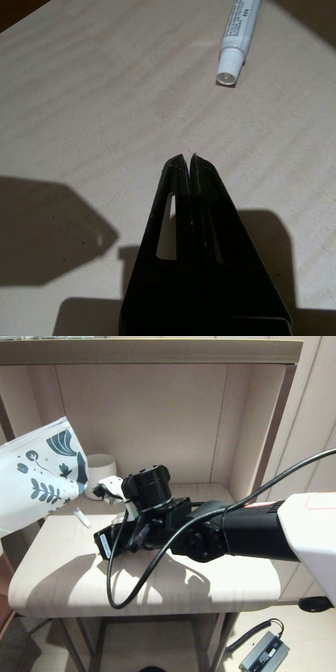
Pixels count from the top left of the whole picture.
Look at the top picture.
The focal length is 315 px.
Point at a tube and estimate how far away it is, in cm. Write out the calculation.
Position in the image: (235, 44)
Opposite edges: (222, 37), (250, 44)
Apparent span = √((250 − 222)² + (44 − 37)²) = 29 px
Real span ≈ 1.2 cm
Depth = focal length × real span / apparent span = 315 × 1.2 / 29 = 13.0 cm
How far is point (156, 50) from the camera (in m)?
0.149
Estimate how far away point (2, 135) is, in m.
0.146
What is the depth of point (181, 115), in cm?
13.6
